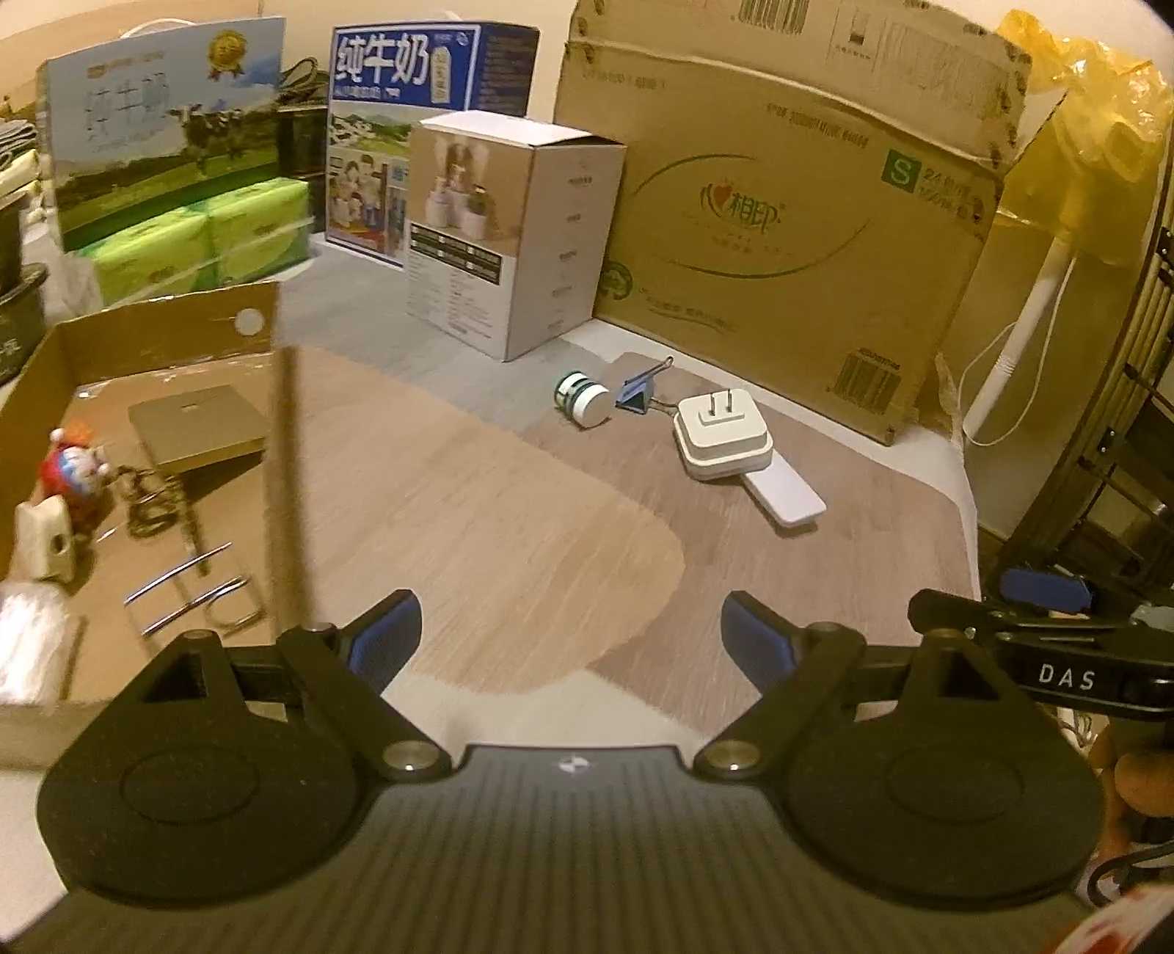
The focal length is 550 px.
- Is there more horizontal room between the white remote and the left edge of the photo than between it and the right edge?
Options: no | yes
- yes
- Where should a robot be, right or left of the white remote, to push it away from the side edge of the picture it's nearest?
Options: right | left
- right
